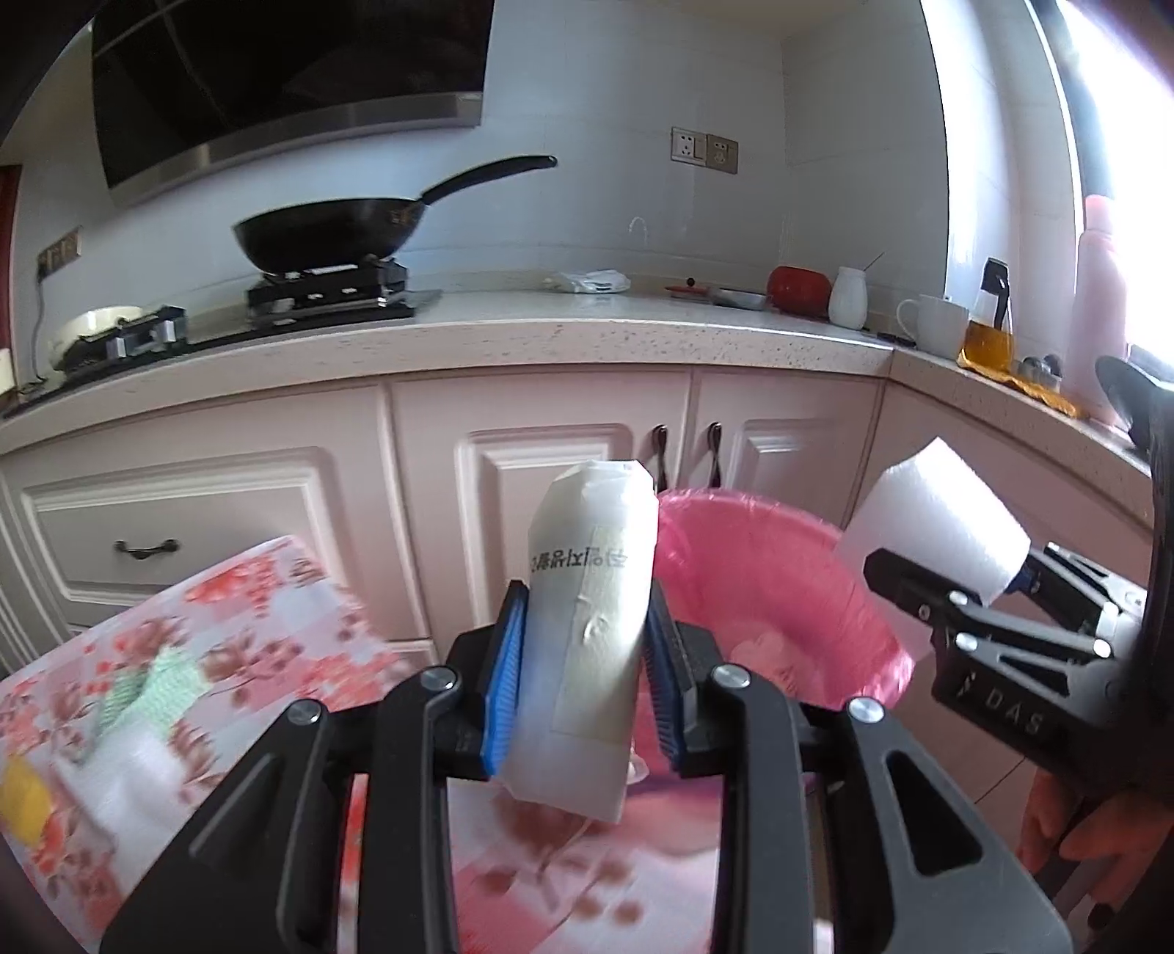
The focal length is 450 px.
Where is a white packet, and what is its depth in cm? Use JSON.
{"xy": [593, 531], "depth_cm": 10.9}
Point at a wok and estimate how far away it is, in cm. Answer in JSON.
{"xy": [332, 233], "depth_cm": 44.0}
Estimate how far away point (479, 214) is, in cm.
77.7
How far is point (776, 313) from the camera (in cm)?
66.3
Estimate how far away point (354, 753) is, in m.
0.06
